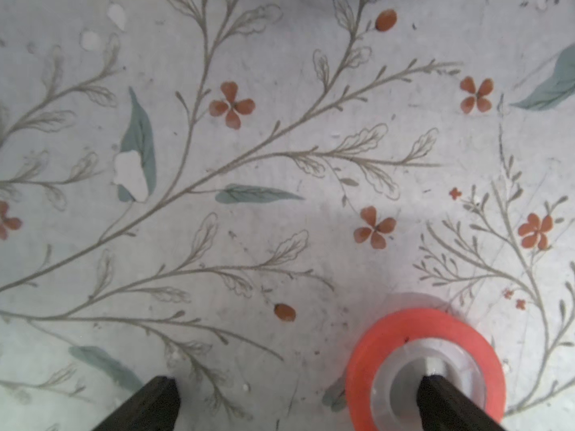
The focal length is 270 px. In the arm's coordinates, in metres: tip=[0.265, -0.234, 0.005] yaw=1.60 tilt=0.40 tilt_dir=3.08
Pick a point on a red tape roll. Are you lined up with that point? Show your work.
Red tape roll: at (424, 329)
Going straight down, the gripper lands at: (305, 388)
Gap right in the image: about 0.042 m
Gap up in the image: about 0.021 m
Image right, in the arm's axes = (cos(yaw), sin(yaw)) = (cos(1.60), sin(1.60)) = (-0.029, 1.000)
Image up, in the arm's axes = (-sin(yaw), cos(yaw)) = (-1.000, -0.029)
Move = gap right * image right + gap up * image up = 0.042 * (-0.029, 1.000) + 0.021 * (-1.000, -0.029) = (-0.022, 0.041) m
Goal = tip + move = (0.265, -0.234) + (-0.022, 0.041) = (0.243, -0.193) m
Distance to move = sqrt((-0.022)^2 + 0.041^2) = 0.047 m
Lined up (within 0.02 m)? 0.047 >= 0.02, so no
